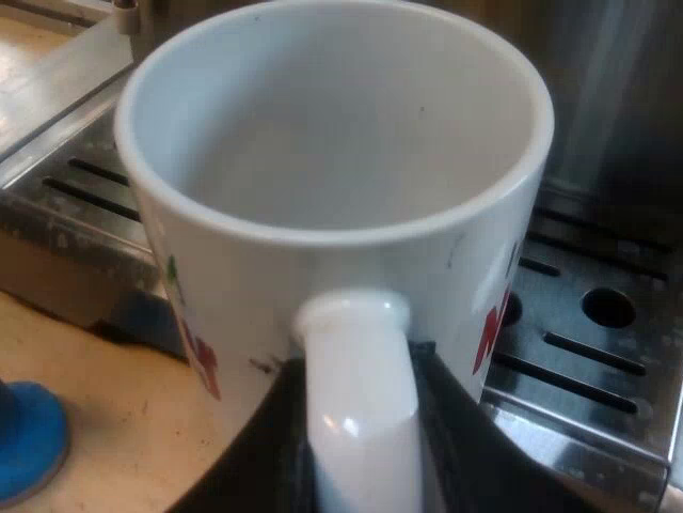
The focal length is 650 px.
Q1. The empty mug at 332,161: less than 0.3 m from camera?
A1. Yes

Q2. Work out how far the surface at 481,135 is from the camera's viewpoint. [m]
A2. Approximately 0.150 m.

